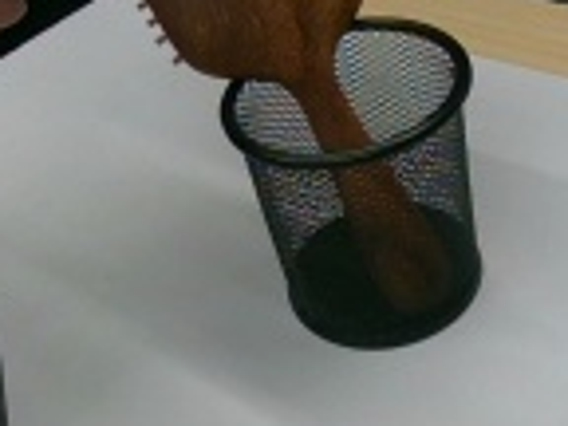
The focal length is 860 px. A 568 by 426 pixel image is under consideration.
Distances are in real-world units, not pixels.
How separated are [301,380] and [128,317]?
0.307 ft

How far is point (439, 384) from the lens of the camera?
0.317 m

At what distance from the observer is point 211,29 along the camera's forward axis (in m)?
0.312

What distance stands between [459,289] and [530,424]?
0.061 m

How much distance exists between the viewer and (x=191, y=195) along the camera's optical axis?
44.3 cm

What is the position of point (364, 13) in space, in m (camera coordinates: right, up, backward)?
(0.055, 0.133, -0.587)

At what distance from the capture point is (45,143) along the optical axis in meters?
0.511

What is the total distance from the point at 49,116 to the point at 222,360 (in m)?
0.247

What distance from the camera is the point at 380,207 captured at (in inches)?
11.49

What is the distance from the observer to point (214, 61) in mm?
316

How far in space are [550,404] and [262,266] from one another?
146 millimetres

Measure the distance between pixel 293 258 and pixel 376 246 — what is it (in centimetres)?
3.7

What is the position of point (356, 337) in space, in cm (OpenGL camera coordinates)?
(2.9, -5.0, -33.7)

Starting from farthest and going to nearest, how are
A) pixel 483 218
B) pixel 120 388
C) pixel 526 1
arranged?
pixel 526 1, pixel 483 218, pixel 120 388

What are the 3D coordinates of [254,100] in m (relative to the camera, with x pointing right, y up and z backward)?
(-0.011, 0.042, -0.327)

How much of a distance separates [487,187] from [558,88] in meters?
0.085

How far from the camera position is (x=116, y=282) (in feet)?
1.325

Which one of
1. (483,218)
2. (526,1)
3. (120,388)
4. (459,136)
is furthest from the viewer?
(526,1)

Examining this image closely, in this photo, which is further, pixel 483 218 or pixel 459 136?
pixel 483 218

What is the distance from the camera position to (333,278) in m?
0.318

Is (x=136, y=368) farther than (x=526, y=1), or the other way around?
(x=526, y=1)

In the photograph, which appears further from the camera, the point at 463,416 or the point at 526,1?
the point at 526,1

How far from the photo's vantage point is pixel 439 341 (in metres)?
0.333
